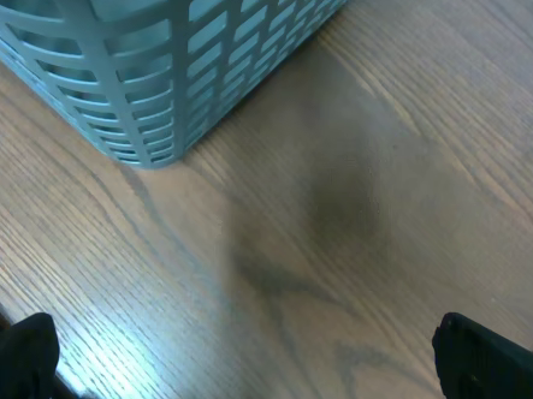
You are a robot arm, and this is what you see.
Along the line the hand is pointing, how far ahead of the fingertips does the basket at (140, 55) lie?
~3.8 inches
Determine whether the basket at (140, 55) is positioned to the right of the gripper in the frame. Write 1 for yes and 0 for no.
0
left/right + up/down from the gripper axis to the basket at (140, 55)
1.6 inches left; 2.2 inches up
